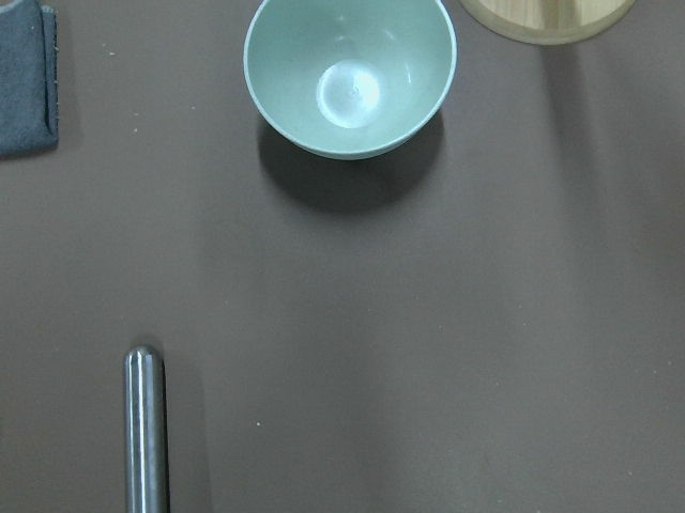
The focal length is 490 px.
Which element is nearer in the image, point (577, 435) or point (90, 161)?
point (577, 435)

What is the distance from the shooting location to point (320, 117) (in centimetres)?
35.4

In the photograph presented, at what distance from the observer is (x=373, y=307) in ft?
1.114

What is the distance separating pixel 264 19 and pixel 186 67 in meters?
0.089

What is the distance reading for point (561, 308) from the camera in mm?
331

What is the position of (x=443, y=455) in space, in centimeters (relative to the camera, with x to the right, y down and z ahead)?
(6.5, 13.1, 32.1)

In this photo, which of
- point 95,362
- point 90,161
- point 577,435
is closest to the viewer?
point 577,435

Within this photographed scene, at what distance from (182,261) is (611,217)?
30.0cm

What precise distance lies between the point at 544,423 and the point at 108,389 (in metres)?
0.294

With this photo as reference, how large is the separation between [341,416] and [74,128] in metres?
0.291

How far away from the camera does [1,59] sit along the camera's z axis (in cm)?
37.6

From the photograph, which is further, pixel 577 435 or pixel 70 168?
pixel 70 168

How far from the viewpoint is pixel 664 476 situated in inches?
12.24

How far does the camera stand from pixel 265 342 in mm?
341

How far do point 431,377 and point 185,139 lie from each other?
0.246 meters

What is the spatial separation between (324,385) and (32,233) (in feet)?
0.795

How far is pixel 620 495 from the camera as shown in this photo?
1.020 feet

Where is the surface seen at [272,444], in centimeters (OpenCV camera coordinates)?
(-4.8, 12.6, 33.0)

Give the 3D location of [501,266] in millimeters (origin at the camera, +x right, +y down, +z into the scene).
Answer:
(108, 8, 338)

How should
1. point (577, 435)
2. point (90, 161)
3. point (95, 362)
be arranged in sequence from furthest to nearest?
point (90, 161) → point (95, 362) → point (577, 435)

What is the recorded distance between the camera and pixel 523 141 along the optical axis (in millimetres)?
351

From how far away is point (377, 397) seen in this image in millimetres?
330
